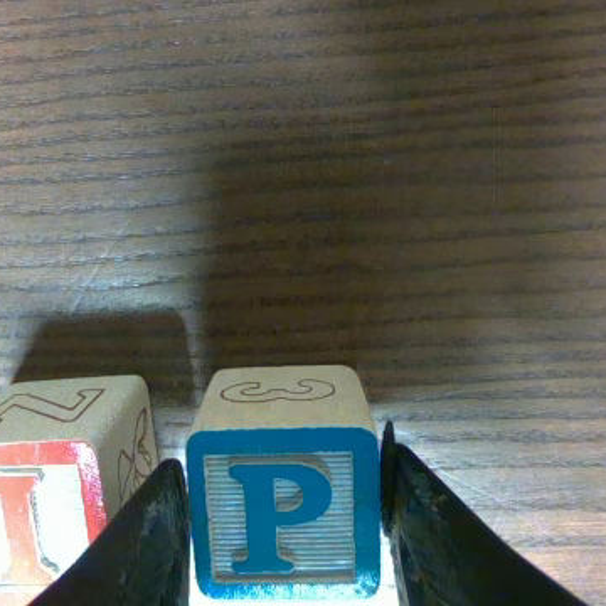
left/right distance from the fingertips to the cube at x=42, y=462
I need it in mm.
35 mm to the left

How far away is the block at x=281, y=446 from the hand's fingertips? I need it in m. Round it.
roughly 0.02 m

